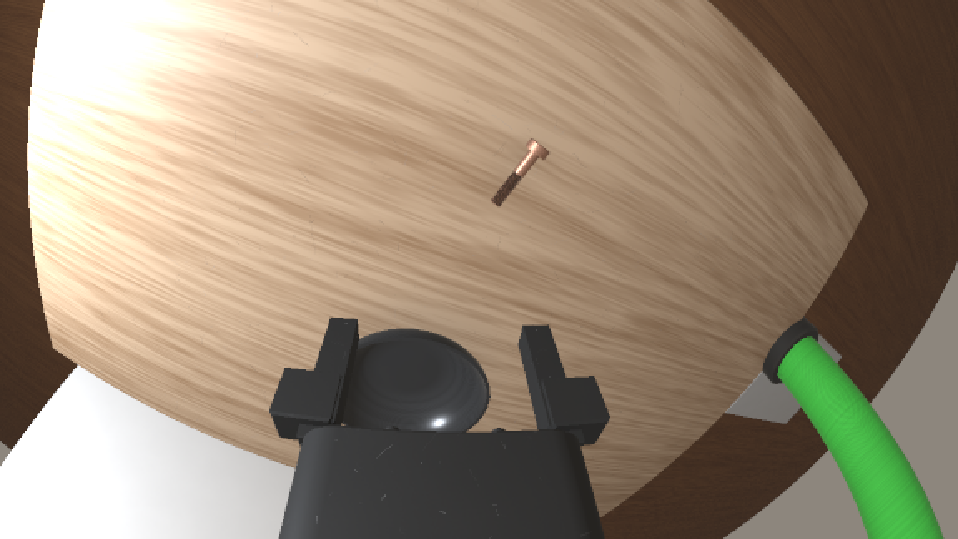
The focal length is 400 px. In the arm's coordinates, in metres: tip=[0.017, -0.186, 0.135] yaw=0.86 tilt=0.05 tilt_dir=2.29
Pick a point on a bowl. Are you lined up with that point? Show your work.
Bowl: pixel (414, 383)
Spot straight below the gripper: (435, 235)
Offset right in the picture: about -0.011 m
Offset up in the picture: about -0.141 m
Picture right, in the arm's axes = (cos(yaw), sin(yaw)) = (cos(0.86), sin(0.86)) = (0.652, 0.758)
Picture up, in the arm's axes = (-sin(yaw), cos(yaw)) = (-0.758, 0.652)
Move = offset right * picture right + offset up * picture up = -0.011 * (0.652, 0.758) + (-0.141) * (-0.758, 0.652) = (0.100, -0.100) m
Target = tip + move = (0.017, -0.186) + (0.100, -0.100) = (0.117, -0.286) m
Length of the move = sqrt(0.100^2 + (-0.100)^2) = 0.141 m
Lined up (within 0.02 m)? 0.141 >= 0.02, so no
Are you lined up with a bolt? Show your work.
Bolt: pixel (519, 170)
Spot straight below the gripper: (435, 235)
Offset right in the picture: about 0.050 m
Offset up in the picture: about 0.052 m
Picture right, in the arm's axes = (cos(yaw), sin(yaw)) = (cos(0.86), sin(0.86)) = (0.652, 0.758)
Picture up, in the arm's axes = (-sin(yaw), cos(yaw)) = (-0.758, 0.652)
Move = offset right * picture right + offset up * picture up = 0.050 * (0.652, 0.758) + 0.052 * (-0.758, 0.652) = (-0.007, 0.072) m
Target = tip + move = (0.017, -0.186) + (-0.007, 0.072) = (0.010, -0.114) m
Length of the move = sqrt((-0.007)^2 + 0.072^2) = 0.072 m
Lined up (within 0.02 m)? 0.072 >= 0.02, so no
